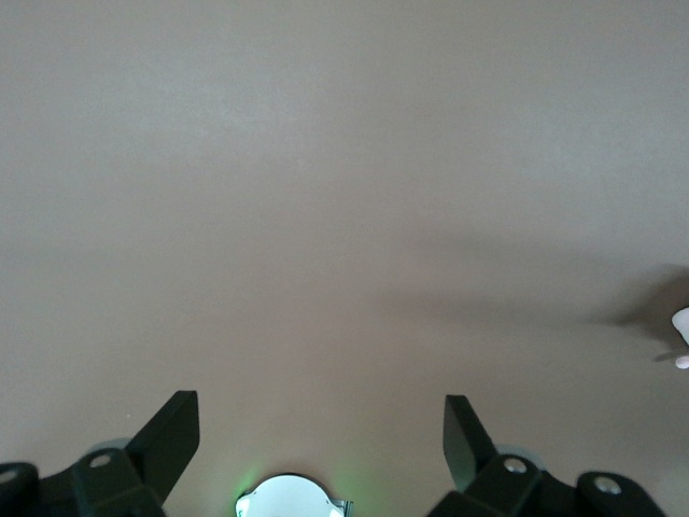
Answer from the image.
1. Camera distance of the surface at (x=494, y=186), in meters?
~0.575 meters.
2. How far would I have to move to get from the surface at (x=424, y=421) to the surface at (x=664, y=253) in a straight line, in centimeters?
~42.7 centimeters.
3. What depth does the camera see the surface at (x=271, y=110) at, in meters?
~0.564 meters.
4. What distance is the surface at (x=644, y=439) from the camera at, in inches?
~25.6 inches.
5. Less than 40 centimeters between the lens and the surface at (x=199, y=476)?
Nope.
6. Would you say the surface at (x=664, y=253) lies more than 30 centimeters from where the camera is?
Yep.
